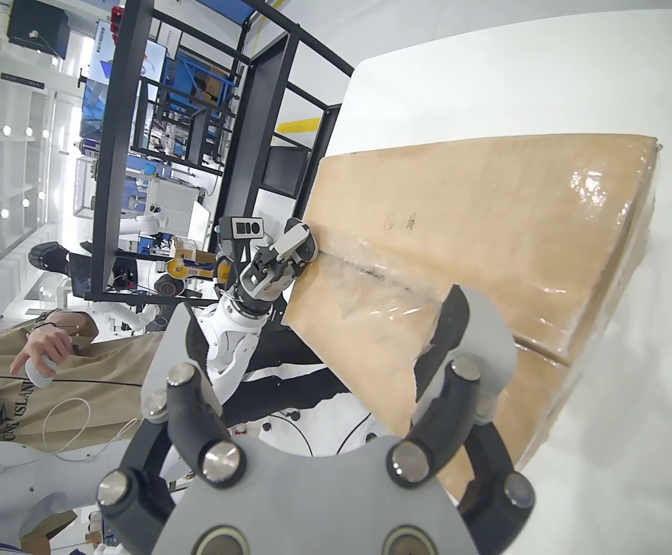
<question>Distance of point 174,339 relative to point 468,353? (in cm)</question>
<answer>About 10.3 centimeters.</answer>
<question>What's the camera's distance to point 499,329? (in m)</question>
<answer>The depth is 0.084 meters.</answer>
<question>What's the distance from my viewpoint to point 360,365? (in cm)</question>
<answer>Maybe 24.6 centimeters.</answer>
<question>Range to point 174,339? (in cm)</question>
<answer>Around 9.4 centimeters.</answer>
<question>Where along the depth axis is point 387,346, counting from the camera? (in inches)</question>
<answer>Roughly 8.9 inches from the viewpoint.</answer>
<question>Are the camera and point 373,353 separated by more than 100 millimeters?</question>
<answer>yes</answer>
